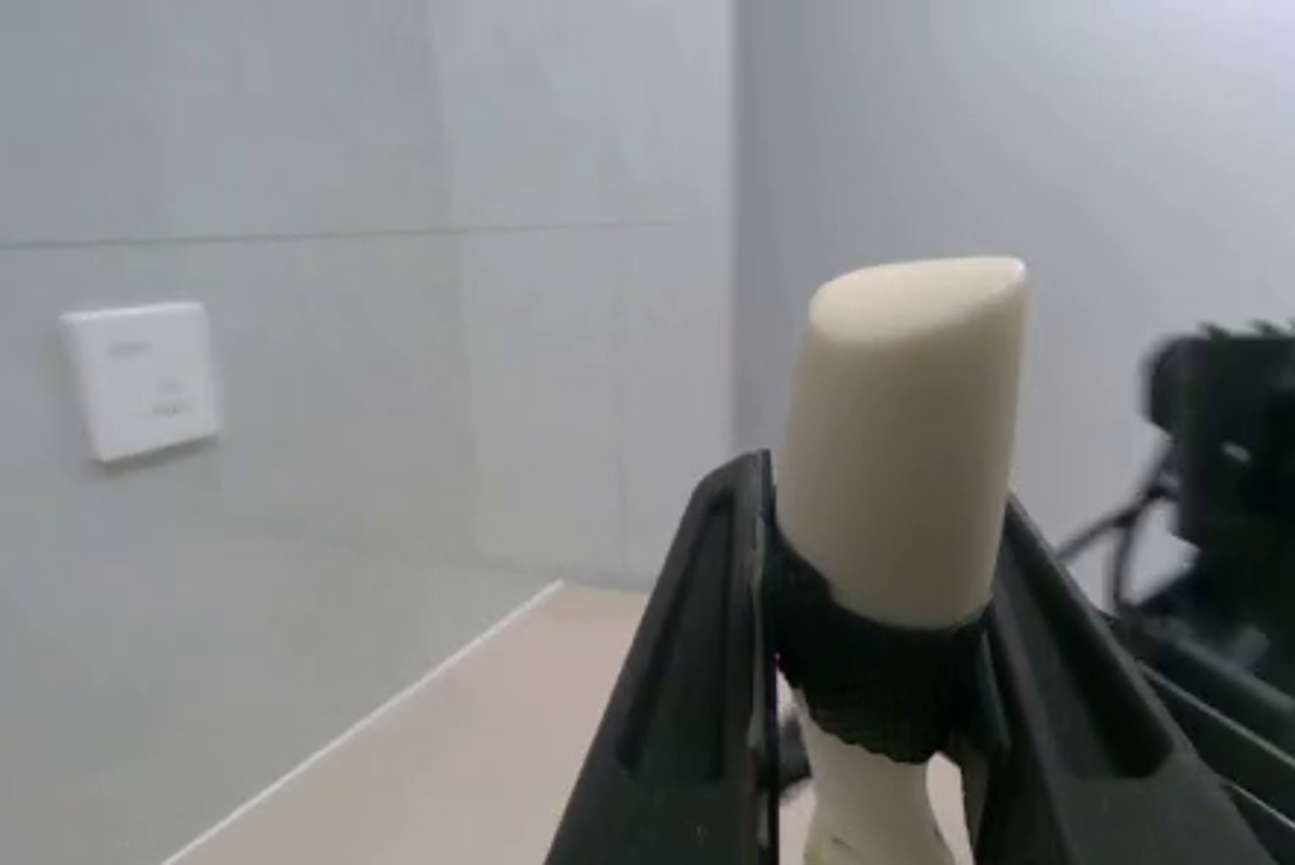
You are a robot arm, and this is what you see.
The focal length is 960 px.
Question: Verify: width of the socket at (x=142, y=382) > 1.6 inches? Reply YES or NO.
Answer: YES

